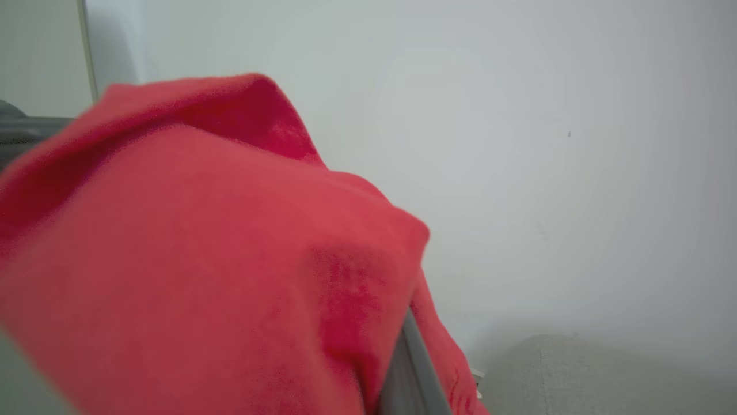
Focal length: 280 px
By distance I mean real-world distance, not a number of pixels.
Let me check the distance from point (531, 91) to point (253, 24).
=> 56.6 centimetres
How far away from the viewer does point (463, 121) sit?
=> 47.7 centimetres
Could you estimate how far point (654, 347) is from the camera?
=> 45.6 centimetres
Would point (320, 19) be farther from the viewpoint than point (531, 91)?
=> Yes
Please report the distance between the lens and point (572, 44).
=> 37.8 centimetres
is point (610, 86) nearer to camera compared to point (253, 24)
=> Yes
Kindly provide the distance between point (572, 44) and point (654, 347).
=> 52.0 centimetres
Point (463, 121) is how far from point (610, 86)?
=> 20.6 centimetres
